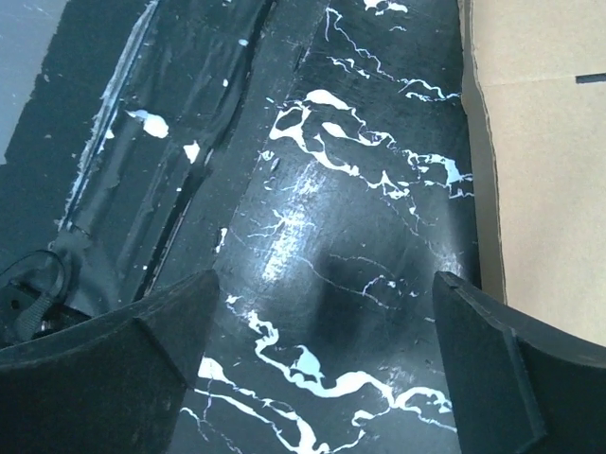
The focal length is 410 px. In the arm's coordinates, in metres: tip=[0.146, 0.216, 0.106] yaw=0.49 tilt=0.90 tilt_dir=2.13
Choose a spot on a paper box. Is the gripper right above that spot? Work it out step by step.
Paper box: at (604, 180)
Where the gripper would land: (342, 264)
Offset right in the picture: about 0.148 m
Offset up in the picture: about 0.047 m
Picture right, in the arm's axes = (cos(yaw), sin(yaw)) = (cos(0.49), sin(0.49)) = (0.882, 0.471)
Picture up, in the arm's axes = (-sin(yaw), cos(yaw)) = (-0.471, 0.882)
Move = offset right * picture right + offset up * picture up = 0.148 * (0.882, 0.471) + 0.047 * (-0.471, 0.882) = (0.108, 0.111) m
New position = tip + move = (0.146, 0.216) + (0.108, 0.111) = (0.254, 0.327) m
Length of the move = sqrt(0.108^2 + 0.111^2) = 0.155 m
Lined up (within 0.02 m)? 0.155 >= 0.02, so no
